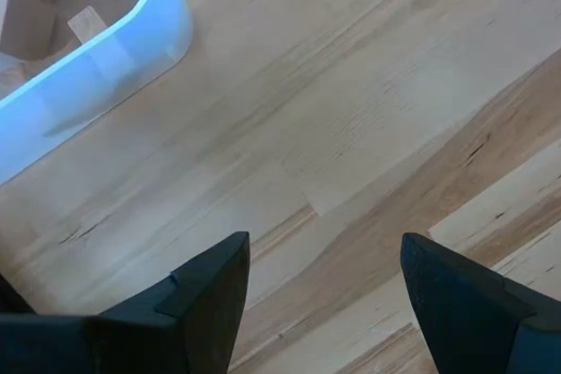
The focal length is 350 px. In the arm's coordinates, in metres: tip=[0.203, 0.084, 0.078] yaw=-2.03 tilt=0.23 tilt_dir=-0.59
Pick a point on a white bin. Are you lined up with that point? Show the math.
White bin: pixel (39, 116)
Going straight down, the gripper lands at: (312, 202)
Error right in the picture ≈ -0.120 m
Error up in the picture ≈ 0.046 m
Picture right, in the arm's axes = (cos(yaw), sin(yaw)) = (cos(-2.03), sin(-2.03)) = (-0.443, -0.896)
Picture up, in the arm's axes = (-sin(yaw), cos(yaw)) = (0.896, -0.443)
Move = error right * picture right + error up * picture up = -0.120 * (-0.443, -0.896) + 0.046 * (0.896, -0.443) = (0.094, 0.087) m
Target = tip + move = (0.203, 0.084) + (0.094, 0.087) = (0.297, 0.171) m
Length of the move = sqrt(0.094^2 + 0.087^2) = 0.128 m
Lined up (within 0.02 m)? 0.128 >= 0.02, so no
